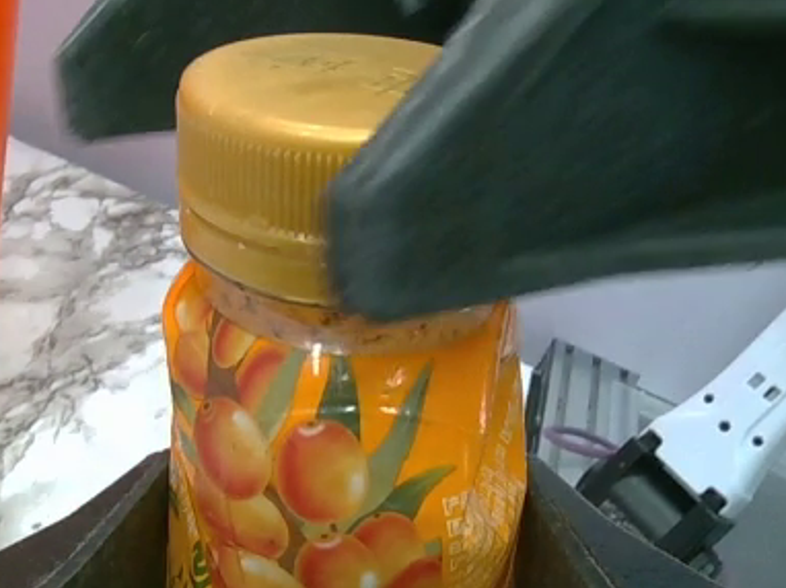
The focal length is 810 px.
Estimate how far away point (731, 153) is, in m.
0.082
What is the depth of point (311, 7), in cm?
13.1
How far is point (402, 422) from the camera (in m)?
0.094
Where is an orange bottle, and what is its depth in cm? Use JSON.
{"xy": [346, 449], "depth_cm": 9.3}
